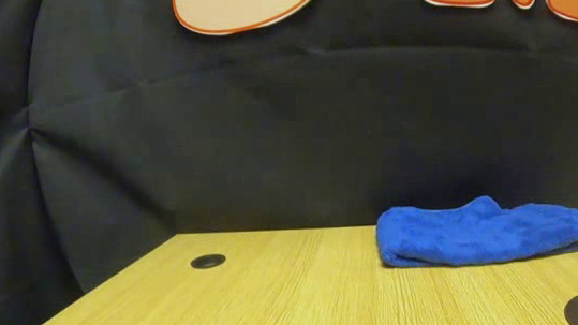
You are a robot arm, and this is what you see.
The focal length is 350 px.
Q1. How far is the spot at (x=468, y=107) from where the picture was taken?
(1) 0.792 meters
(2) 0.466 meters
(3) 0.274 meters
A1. 2

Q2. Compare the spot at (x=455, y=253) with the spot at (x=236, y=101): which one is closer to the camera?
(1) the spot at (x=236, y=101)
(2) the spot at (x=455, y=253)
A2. 2

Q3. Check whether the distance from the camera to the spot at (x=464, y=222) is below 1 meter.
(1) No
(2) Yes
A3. 2

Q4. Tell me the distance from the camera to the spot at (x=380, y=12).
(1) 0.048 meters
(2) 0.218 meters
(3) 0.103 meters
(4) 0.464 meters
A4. 4

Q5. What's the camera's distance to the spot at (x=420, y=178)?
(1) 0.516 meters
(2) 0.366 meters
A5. 1

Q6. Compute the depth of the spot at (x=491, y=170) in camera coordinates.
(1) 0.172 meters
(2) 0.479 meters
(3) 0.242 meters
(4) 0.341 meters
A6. 2

